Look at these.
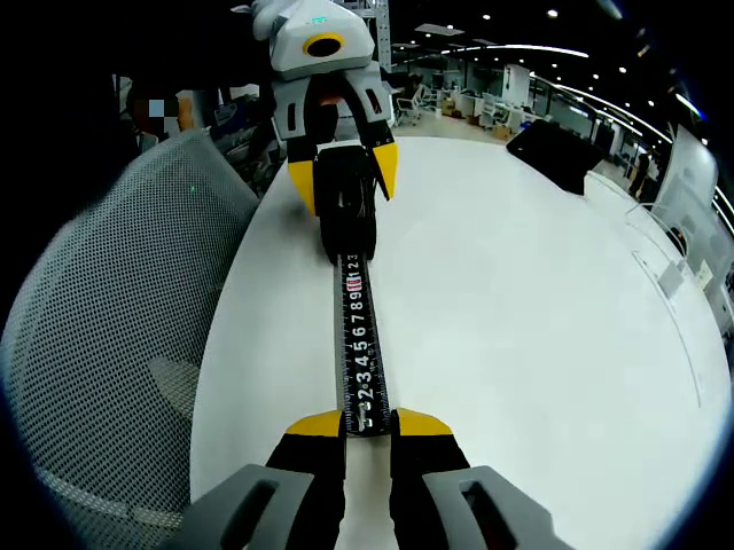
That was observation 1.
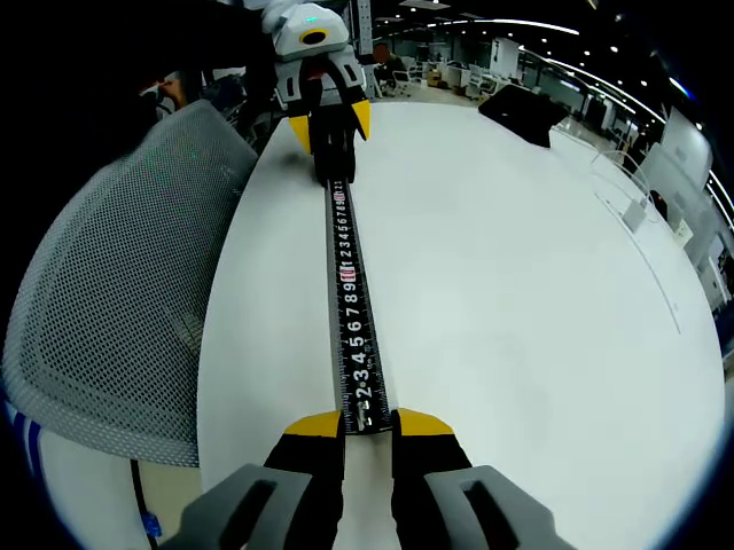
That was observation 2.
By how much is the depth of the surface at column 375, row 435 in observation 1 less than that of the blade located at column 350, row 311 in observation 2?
4.4 cm.
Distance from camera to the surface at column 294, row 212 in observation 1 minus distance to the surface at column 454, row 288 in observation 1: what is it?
8.4 cm.
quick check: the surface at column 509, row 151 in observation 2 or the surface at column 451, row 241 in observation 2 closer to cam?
The surface at column 451, row 241 in observation 2.
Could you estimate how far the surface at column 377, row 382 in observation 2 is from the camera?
12.7 cm.
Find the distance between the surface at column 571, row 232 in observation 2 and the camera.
19.4 cm.
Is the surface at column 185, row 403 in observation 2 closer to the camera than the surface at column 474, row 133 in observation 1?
Yes.
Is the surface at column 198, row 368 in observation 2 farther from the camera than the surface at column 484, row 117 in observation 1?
No.
